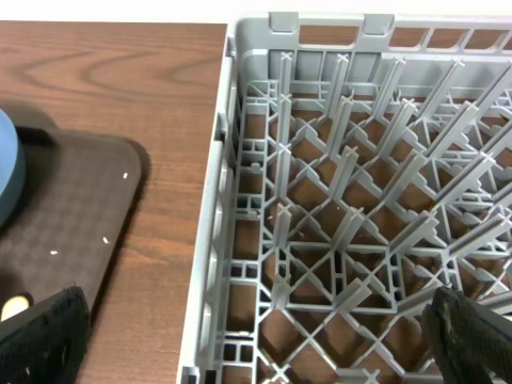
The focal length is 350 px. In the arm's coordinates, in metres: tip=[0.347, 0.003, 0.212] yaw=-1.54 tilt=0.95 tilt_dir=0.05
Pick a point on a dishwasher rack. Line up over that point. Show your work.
Dishwasher rack: at (401, 181)
Where the gripper would land: (262, 365)
Error right in the picture ≈ 0.124 m
Error up in the picture ≈ 0.141 m
Picture right, in the arm's axes = (cos(yaw), sin(yaw)) = (cos(-1.54), sin(-1.54)) = (0.031, -1.000)
Picture up, in the arm's axes = (-sin(yaw), cos(yaw)) = (1.000, 0.031)
Move = error right × picture right + error up × picture up = 0.124 × (0.031, -1.000) + 0.141 × (1.000, 0.031) = (0.145, -0.120) m
Goal = tip + move = (0.347, 0.003) + (0.145, -0.120) = (0.492, -0.117) m
Distance to move = √(0.145² + (-0.120)²) = 0.188 m
Already lined up (within 0.02 m)? 0.188 ≥ 0.02, so no
